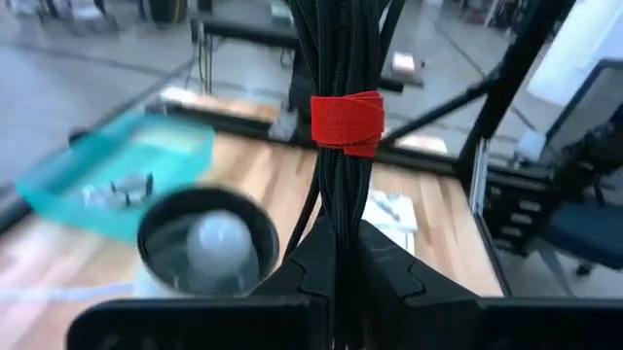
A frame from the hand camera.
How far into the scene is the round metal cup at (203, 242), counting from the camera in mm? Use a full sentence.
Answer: The distance between the camera and the round metal cup at (203, 242) comes out to 259 millimeters.
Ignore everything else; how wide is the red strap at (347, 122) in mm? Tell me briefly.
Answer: Edge to edge, the red strap at (347, 122) spans 21 millimeters.
